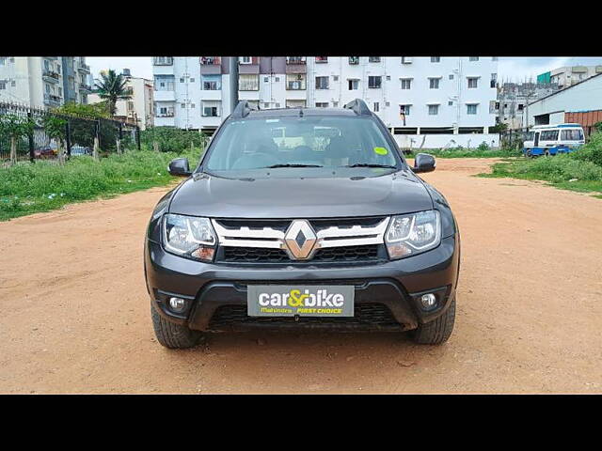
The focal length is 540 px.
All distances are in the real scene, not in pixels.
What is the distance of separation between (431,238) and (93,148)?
17.7 meters

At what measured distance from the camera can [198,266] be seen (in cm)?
283

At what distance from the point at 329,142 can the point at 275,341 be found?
158 centimetres

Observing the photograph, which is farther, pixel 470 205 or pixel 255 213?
pixel 470 205

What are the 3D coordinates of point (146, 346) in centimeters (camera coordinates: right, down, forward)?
(-100, 78, 350)

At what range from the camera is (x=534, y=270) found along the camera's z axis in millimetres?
5359

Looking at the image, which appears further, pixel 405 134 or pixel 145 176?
pixel 405 134

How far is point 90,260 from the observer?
5.82 m

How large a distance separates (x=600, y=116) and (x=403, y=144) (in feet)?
61.8

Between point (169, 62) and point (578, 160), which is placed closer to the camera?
point (578, 160)

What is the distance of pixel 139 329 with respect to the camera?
3.80m

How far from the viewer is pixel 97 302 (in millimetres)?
4406

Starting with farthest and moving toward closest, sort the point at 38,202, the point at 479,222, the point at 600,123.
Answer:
the point at 600,123, the point at 38,202, the point at 479,222

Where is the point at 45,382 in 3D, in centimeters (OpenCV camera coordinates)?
(-139, 86, 295)

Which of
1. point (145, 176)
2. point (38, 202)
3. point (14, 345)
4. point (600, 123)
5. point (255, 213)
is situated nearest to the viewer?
point (255, 213)

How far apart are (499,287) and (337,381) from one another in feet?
7.83

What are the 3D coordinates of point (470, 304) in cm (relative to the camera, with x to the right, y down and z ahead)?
(134, 63, 429)

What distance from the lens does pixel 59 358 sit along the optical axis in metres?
3.30

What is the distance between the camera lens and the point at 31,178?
1259cm

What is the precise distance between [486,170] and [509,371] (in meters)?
22.9

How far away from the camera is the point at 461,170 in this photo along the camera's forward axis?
80.1 feet

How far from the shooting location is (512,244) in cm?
657

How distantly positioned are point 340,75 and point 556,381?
2144 inches
